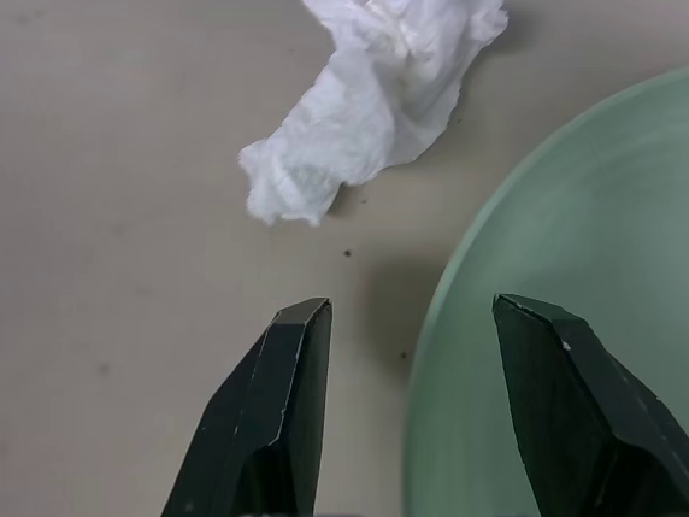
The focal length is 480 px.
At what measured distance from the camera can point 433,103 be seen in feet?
0.403

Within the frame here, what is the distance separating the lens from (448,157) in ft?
0.421

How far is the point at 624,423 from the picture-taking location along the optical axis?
0.063 meters

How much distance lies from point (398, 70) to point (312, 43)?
36 mm

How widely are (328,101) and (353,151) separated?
1.3cm

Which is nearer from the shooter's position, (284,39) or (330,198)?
(330,198)

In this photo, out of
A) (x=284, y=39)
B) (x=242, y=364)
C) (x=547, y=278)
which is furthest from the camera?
(x=284, y=39)

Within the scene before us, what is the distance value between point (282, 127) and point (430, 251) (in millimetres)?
48

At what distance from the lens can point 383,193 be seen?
12.8 cm

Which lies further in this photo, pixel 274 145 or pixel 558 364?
pixel 274 145

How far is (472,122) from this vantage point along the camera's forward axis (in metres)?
0.130

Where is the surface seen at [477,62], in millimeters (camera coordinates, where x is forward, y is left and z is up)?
(134, -38, 56)

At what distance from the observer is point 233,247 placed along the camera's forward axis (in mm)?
128

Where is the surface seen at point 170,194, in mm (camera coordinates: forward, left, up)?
(131, 48, 18)

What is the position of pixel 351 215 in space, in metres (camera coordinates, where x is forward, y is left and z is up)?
(0.127, -0.002, 0.012)

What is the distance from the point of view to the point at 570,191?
11.8 centimetres

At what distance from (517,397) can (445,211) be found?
0.174 ft

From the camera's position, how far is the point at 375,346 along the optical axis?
117mm

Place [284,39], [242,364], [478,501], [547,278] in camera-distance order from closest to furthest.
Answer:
[242,364]
[478,501]
[547,278]
[284,39]

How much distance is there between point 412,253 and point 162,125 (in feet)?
0.260

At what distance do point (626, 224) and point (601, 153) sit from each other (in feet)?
0.064

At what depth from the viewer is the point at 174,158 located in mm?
134

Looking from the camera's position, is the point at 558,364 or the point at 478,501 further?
the point at 478,501
